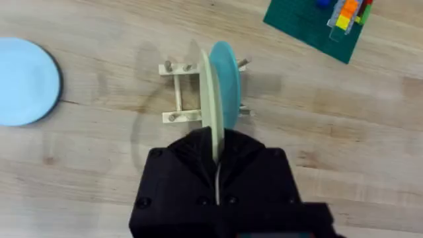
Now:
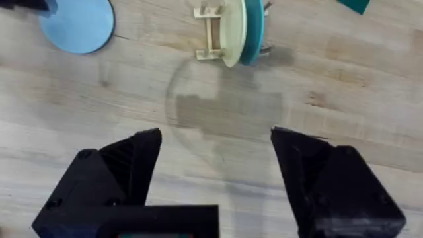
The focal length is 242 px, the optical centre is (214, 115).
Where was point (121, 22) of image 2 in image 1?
[71, 84]
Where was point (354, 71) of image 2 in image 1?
[346, 125]
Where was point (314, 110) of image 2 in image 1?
[306, 172]
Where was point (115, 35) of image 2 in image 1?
[63, 100]
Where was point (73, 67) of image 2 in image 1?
[7, 143]
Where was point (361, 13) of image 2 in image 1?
[346, 63]
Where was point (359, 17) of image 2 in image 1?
[344, 67]
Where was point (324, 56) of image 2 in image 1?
[312, 111]
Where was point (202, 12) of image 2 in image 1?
[168, 69]
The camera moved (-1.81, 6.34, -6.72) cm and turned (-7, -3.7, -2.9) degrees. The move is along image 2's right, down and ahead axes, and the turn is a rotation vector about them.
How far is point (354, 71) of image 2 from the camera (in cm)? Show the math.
In image 1: (346, 125)
Lens distortion: small
Corrected for the turn = (346, 125) rotated by (7, 3.7, 2.9) degrees = (367, 103)
Parallax in y = 103 - 71 = 32 px
Pixels from centre = 103 - 115 = -12 px
Depth = (focal length * move down - pixels from centre * move ahead) / parallax = (242 * 6.34 - (-12) * (-6.72)) / 32 = (1534.28 - 80.64) / 32 = 1453.64 / 32 = 45.4 cm
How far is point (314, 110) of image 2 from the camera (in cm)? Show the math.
In image 1: (306, 172)
Lens distortion: small
Corrected for the turn = (306, 172) rotated by (7, 3.7, 2.9) degrees = (320, 148)
Parallax in y = 148 - 110 = 38 px
Pixels from centre = 148 - 115 = 33 px
Depth = (focal length * move down - pixels from centre * move ahead) / parallax = (242 * 6.34 - 33 * (-6.72)) / 38 = (1534.28 - (-221.76)) / 38 = 1756.04 / 38 = 46.2 cm
